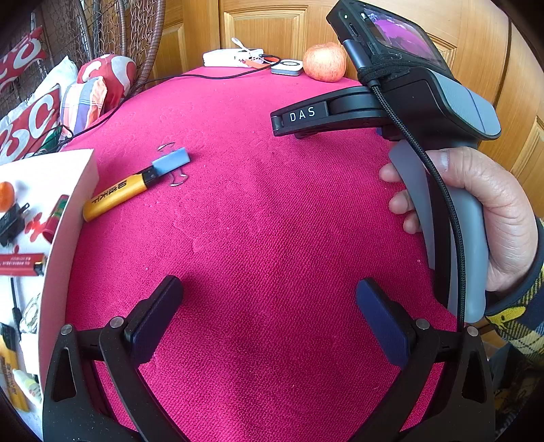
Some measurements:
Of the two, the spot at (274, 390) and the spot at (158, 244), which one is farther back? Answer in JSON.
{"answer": "spot at (158, 244)"}
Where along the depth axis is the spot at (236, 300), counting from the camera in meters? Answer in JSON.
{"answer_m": 0.108}
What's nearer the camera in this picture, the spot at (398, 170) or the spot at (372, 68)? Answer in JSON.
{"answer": "spot at (372, 68)"}
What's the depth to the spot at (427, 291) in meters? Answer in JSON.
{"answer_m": 0.104}
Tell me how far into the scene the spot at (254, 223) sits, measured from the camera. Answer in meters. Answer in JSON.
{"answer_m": 0.137}
